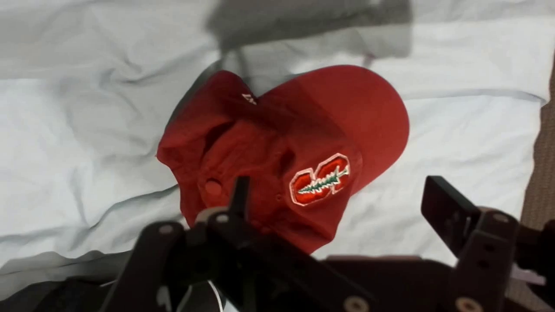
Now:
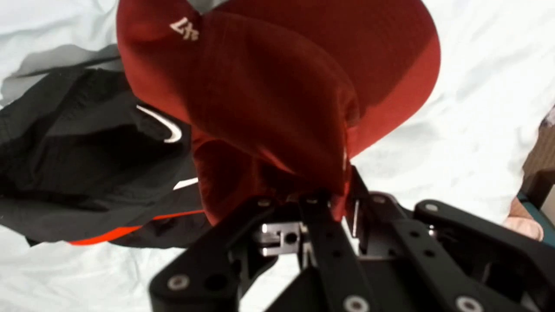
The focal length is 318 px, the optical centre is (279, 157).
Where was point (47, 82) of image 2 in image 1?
[18, 296]
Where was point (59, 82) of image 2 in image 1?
[29, 298]
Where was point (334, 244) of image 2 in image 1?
on the gripper
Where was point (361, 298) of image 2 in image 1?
on the gripper
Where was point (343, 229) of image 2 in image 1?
on the gripper
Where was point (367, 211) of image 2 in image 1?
on the gripper
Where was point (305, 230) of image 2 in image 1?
on the gripper
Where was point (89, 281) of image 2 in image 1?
out of view
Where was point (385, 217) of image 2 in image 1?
on the gripper
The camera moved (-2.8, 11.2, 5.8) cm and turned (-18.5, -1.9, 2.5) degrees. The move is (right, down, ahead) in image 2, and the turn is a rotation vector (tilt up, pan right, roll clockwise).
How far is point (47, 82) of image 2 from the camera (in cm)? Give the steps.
In image 1: (18, 296)
Lens distortion: small
Corrected for the turn = (18, 296) rotated by (18.5, 1.9, -2.5) degrees = (59, 193)
Parallax in y = 193 − 82 = 111 px
Pixels from centre = 193 − 157 = 36 px
Depth = (focal length × move down − pixels from centre × move ahead) ÷ parallax = (318 × 11.2 − 36 × 5.8) ÷ 111 = (3561.6 − 208.8) ÷ 111 = 3352.8 ÷ 111 = 30.2 cm
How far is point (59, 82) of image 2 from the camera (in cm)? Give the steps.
In image 1: (29, 298)
Lens distortion: small
Corrected for the turn = (29, 298) rotated by (18.5, 1.9, -2.5) degrees = (69, 194)
Parallax in y = 194 − 82 = 112 px
Pixels from centre = 194 − 157 = 37 px
Depth = (focal length × move down − pixels from centre × move ahead) ÷ parallax = (318 × 11.2 − 37 × 5.8) ÷ 112 = (3561.6 − 214.6) ÷ 112 = 3347 ÷ 112 = 29.9 cm
